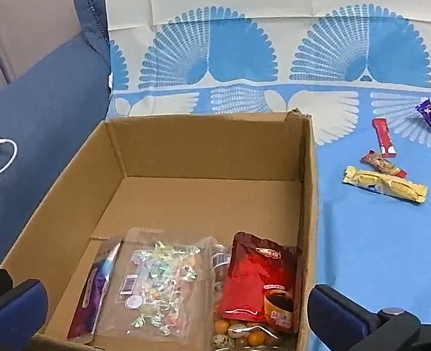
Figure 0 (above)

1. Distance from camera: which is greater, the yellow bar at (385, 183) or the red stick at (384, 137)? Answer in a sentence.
Depth comparison of the yellow bar at (385, 183) and the red stick at (384, 137): the farther is the red stick.
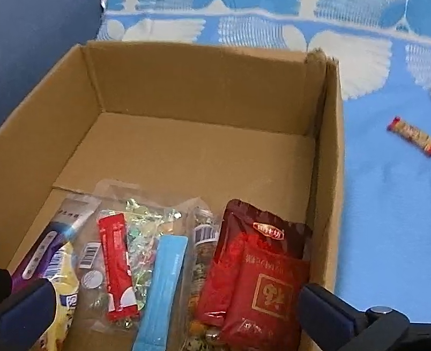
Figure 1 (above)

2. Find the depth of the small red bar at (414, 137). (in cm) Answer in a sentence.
The range from the camera to the small red bar at (414, 137) is 44.4cm.
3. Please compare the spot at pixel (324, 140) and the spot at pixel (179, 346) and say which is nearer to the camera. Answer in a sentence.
Between the spot at pixel (324, 140) and the spot at pixel (179, 346), the one closer to the camera is the spot at pixel (179, 346).
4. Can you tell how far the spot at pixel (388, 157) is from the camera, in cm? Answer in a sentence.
The distance from the camera to the spot at pixel (388, 157) is 43.7cm.
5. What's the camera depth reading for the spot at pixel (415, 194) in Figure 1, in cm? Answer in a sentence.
The photo places the spot at pixel (415, 194) in Figure 1 at a depth of 39.6cm.
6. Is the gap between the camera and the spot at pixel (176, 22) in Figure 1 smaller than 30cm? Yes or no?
No.
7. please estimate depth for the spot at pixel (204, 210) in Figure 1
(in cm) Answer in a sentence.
The spot at pixel (204, 210) in Figure 1 sits 35.4cm from the camera.
